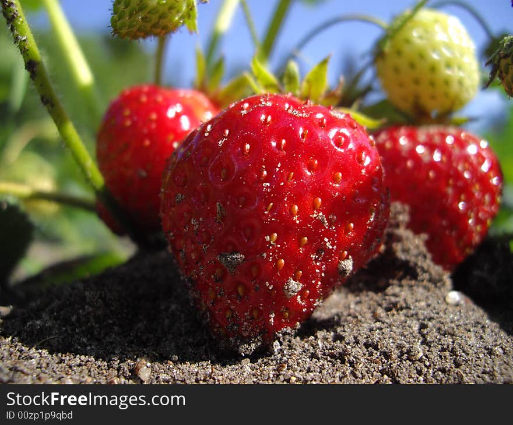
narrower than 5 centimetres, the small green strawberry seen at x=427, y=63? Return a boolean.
true
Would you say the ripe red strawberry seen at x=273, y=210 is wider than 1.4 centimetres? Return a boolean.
true
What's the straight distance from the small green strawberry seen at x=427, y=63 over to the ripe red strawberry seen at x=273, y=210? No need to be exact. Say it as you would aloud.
five centimetres
